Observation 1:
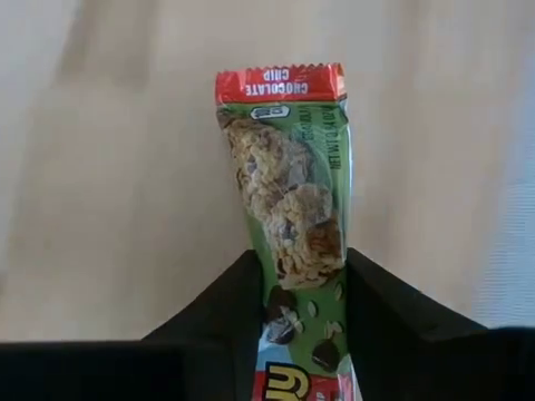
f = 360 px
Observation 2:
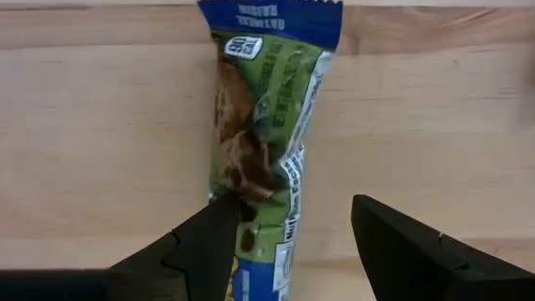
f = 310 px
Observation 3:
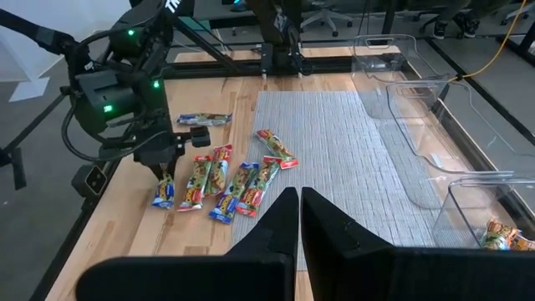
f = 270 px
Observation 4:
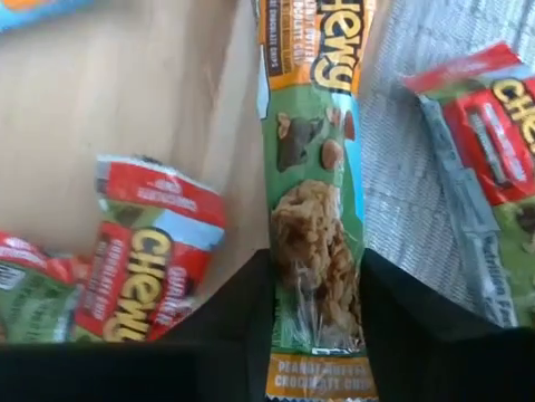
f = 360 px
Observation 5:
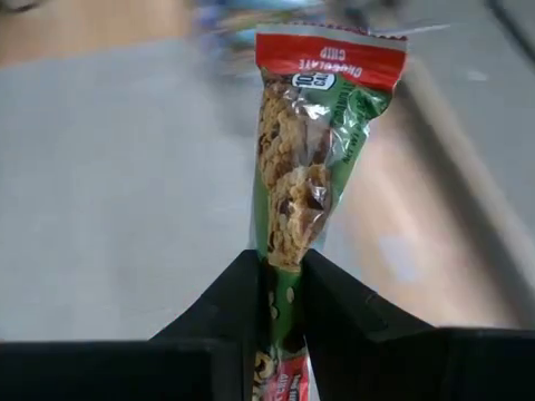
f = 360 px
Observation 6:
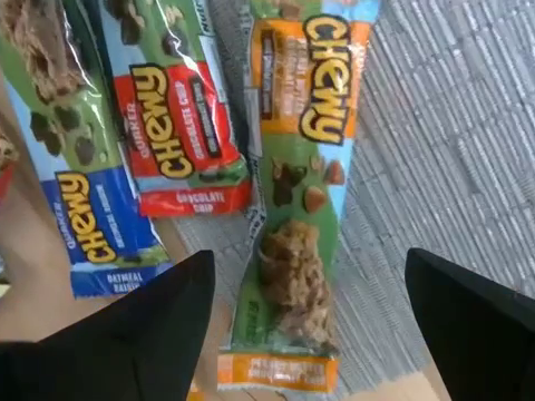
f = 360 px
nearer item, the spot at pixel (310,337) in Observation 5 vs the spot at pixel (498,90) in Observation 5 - the spot at pixel (310,337) in Observation 5
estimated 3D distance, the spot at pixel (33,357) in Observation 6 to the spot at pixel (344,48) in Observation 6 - 9.4cm
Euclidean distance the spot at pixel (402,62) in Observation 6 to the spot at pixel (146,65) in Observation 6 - 7.8cm
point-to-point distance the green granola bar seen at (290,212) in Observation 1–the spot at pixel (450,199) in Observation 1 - 6.4cm
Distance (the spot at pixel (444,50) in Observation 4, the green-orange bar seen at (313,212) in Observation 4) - 7.5cm
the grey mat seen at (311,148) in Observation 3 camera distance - 58.5cm
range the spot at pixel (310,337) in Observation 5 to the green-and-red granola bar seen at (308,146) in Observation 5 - 4.8cm
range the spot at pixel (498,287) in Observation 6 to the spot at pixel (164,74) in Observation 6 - 10.4cm
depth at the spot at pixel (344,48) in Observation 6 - 9.6cm
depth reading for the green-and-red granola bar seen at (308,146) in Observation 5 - 9.6cm
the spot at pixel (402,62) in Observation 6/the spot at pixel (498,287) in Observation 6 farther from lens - the spot at pixel (402,62) in Observation 6
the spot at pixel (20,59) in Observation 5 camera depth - 32.5cm
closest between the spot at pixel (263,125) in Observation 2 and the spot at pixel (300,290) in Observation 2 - the spot at pixel (263,125) in Observation 2
